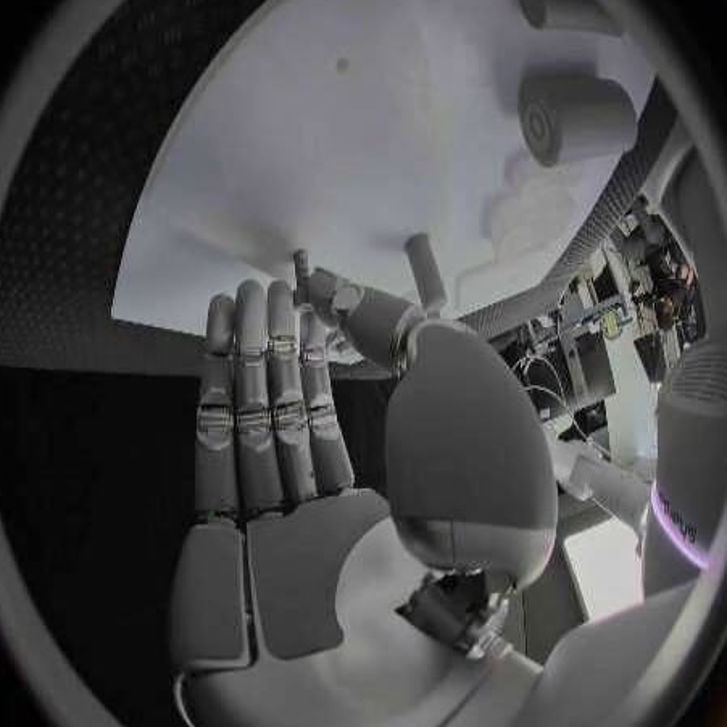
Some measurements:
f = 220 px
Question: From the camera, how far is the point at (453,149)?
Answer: Depth: 0.082 meters.

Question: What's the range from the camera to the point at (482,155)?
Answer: It's about 0.086 meters away.

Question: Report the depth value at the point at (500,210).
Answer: About 0.126 meters from the camera.

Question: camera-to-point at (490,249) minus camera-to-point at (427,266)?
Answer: It's 0.052 meters deeper.

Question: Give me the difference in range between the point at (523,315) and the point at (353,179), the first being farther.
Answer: Around 0.411 meters deeper.

